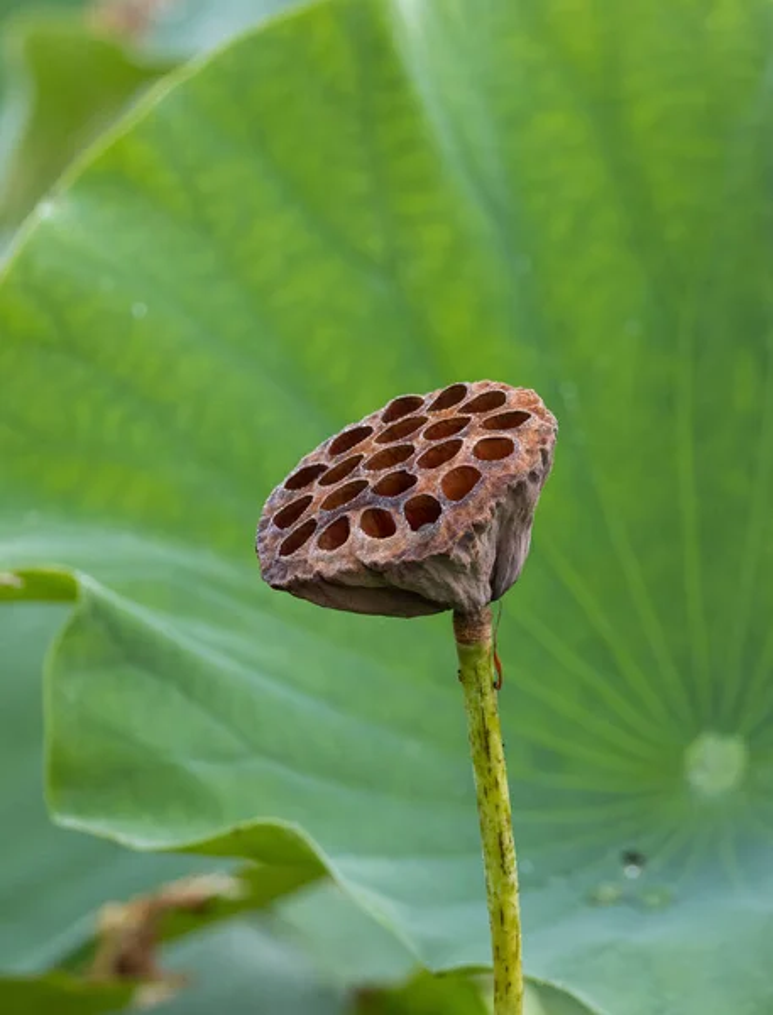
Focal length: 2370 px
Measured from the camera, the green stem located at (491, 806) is 69.8 centimetres away.
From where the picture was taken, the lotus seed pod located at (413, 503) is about 68.1 centimetres away.
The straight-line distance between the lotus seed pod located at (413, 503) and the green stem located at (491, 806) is 9.4 centimetres.
